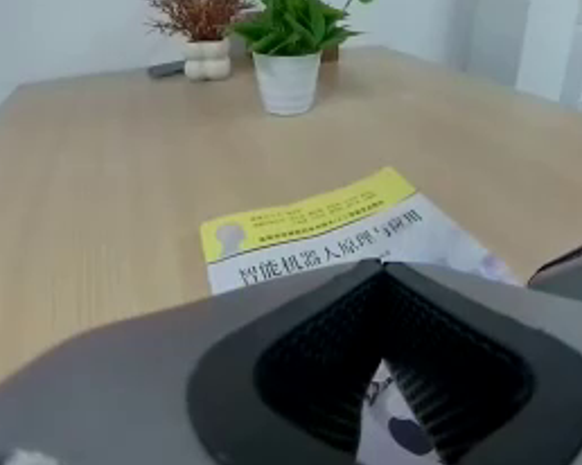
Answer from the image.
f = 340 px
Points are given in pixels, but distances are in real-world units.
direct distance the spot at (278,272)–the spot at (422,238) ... 11.3cm
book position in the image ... (312,231)
